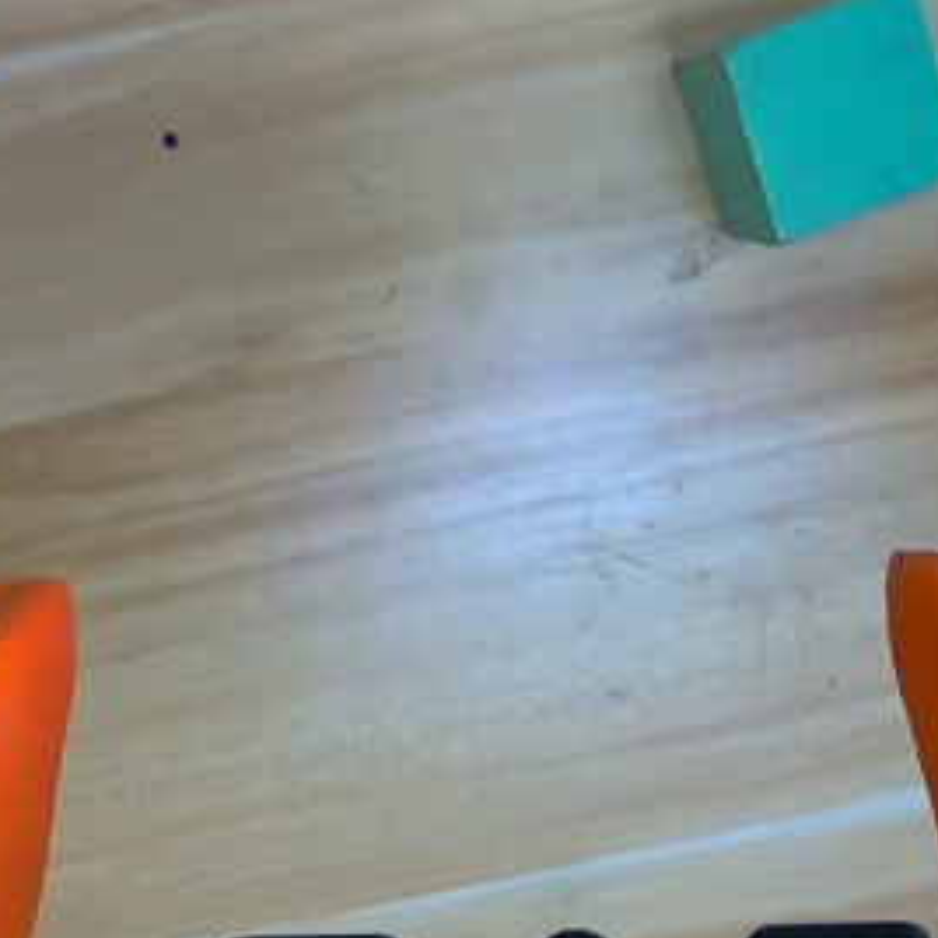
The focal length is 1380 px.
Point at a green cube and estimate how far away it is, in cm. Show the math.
Position in the image: (817, 117)
Edge pixels: (792, 21), (856, 214)
Apparent span = √((856 − 792)² + (214 − 21)²) = 203 px
Real span ≈ 3.9 cm
Distance = focal length × real span / apparent span = 1380 × 3.9 / 203 = 26.5 cm
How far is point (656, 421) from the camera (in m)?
0.325
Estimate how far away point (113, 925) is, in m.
0.351
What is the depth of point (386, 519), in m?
0.327
